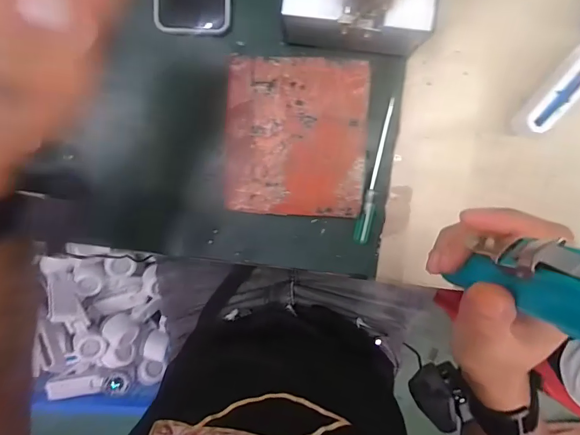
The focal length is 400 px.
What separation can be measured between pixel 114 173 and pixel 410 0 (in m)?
0.322

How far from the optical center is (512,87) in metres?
0.395

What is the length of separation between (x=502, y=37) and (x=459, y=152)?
0.118 meters

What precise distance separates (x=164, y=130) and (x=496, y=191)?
1.220ft

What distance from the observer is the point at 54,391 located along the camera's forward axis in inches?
31.16

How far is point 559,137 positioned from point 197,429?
1.448ft

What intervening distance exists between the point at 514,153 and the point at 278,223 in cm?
25.0

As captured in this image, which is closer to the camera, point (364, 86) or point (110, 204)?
point (364, 86)

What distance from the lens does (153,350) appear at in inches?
30.88

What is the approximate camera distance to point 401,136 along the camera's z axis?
0.403 metres

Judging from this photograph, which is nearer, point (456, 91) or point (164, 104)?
point (456, 91)

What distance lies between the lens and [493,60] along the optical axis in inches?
15.42

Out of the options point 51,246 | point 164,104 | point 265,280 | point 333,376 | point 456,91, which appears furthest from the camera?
point 265,280

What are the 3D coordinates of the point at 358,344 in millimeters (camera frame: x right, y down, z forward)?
(92, 170, 530)

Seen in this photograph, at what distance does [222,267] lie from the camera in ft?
1.890

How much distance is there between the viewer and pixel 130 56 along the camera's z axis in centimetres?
40.6

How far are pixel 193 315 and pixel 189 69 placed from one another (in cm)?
33.4

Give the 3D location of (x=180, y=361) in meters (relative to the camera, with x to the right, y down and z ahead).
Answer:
(-0.143, 0.188, 0.517)

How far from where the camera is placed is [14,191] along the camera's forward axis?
25.1cm

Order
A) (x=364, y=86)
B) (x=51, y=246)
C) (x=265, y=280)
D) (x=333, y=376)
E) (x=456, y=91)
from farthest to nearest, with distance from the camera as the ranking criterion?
(x=265, y=280)
(x=333, y=376)
(x=456, y=91)
(x=364, y=86)
(x=51, y=246)

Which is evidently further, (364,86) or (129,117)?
(129,117)

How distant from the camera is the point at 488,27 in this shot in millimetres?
387

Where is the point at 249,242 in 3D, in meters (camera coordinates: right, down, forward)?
(-0.043, 0.027, 0.424)
